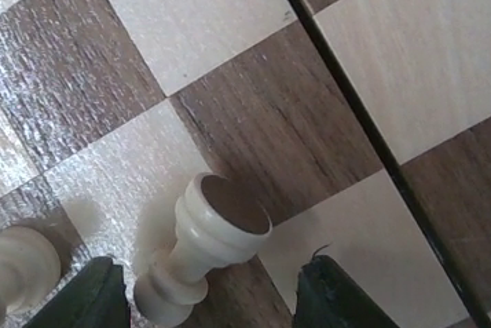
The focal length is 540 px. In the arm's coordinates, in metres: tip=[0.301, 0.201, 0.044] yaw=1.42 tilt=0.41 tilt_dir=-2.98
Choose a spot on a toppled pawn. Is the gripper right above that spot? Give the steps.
Toppled pawn: pixel (223, 225)
Spot straight below the gripper: (210, 284)
Gap right in the picture ~ 0.003 m
Gap up in the picture ~ 0.014 m
Picture right, in the arm's axes = (cos(yaw), sin(yaw)) = (cos(1.42), sin(1.42)) = (0.150, 0.989)
Picture up, in the arm's axes = (-sin(yaw), cos(yaw)) = (-0.989, 0.150)
Move = gap right * picture right + gap up * picture up = 0.003 * (0.150, 0.989) + 0.014 * (-0.989, 0.150) = (-0.013, 0.005) m
Target = tip + move = (0.301, 0.201) + (-0.013, 0.005) = (0.288, 0.206) m
Length of the move = sqrt((-0.013)**2 + 0.005**2) = 0.014 m
Lined up (within 0.02 m)? 0.014 < 0.02, so yes
